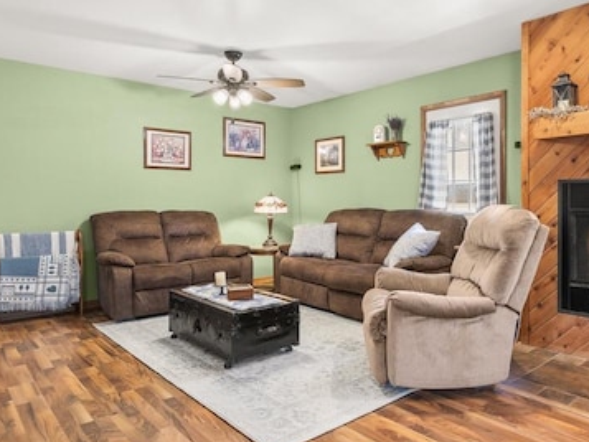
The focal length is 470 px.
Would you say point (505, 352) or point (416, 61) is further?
point (416, 61)

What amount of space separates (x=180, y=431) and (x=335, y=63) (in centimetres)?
358

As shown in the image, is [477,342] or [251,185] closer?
[477,342]

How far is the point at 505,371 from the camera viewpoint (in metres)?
2.76

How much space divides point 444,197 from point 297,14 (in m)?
2.45

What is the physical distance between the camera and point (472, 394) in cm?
272

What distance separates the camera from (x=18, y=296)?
14.8ft

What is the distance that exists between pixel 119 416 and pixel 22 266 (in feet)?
8.40

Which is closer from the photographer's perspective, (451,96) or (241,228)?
(451,96)

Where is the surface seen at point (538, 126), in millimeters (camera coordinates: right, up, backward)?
(1810, 703, -3319)

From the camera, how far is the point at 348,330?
13.3 feet

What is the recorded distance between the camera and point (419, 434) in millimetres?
2291

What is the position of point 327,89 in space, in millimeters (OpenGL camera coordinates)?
(425, 1621, -5737)

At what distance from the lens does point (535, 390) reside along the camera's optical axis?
9.02 feet

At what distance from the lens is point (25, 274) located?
4.55 metres

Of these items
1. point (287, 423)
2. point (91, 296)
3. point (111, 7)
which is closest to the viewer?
point (287, 423)

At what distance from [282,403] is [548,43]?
3134 mm

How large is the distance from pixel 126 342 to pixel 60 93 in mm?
2753

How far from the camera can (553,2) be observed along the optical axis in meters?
3.10

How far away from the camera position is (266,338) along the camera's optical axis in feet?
11.0

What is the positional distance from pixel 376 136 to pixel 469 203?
1.36 m

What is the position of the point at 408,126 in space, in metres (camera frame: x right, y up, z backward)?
(1.30, 1.07, -5.18)

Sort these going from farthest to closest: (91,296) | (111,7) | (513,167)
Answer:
(91,296) > (513,167) > (111,7)
